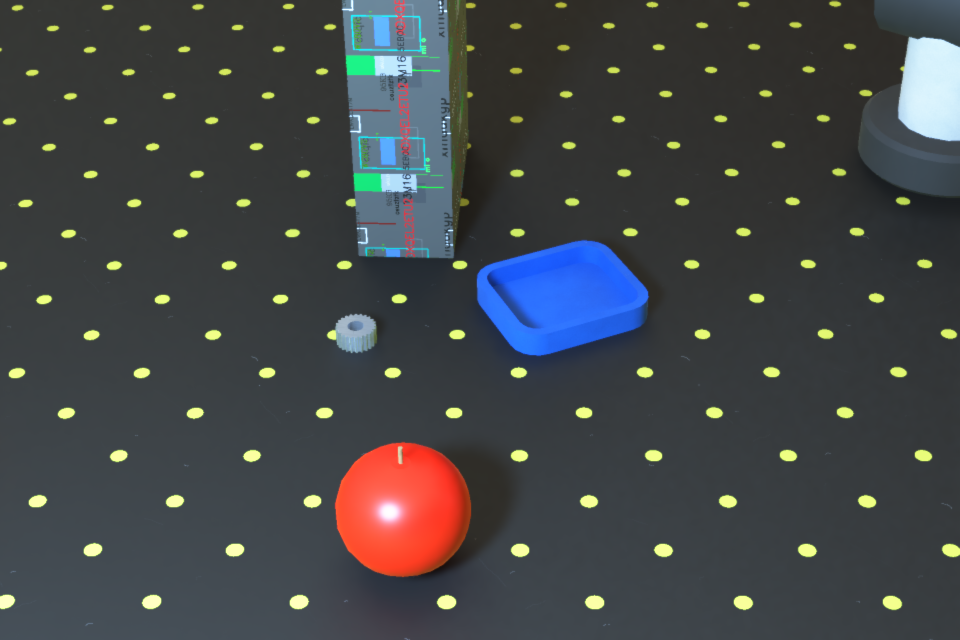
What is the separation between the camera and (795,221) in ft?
3.940

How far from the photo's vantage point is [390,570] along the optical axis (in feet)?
2.950

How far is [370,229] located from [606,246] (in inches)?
6.31

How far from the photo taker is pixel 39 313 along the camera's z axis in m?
1.123

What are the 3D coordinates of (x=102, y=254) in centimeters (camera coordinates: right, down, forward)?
(-26.1, -4.5, 117.8)

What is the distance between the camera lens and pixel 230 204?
48.32 inches

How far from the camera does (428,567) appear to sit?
902 mm

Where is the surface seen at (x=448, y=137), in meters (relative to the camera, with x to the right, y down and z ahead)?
(-0.021, -0.119, 1.111)

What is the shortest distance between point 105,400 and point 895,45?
2.403ft

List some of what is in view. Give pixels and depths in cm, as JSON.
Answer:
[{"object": "gear", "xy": [356, 333], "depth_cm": 108.2}]

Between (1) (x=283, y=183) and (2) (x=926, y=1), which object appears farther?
(1) (x=283, y=183)

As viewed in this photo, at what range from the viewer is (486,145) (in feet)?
4.231

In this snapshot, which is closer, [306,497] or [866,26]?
[306,497]

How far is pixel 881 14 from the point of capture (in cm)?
119.0

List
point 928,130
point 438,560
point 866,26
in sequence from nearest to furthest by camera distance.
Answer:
point 438,560 < point 928,130 < point 866,26

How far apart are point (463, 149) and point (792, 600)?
0.468 metres

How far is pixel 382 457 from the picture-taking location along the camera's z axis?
904mm

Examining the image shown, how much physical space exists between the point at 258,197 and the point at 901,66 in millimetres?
536
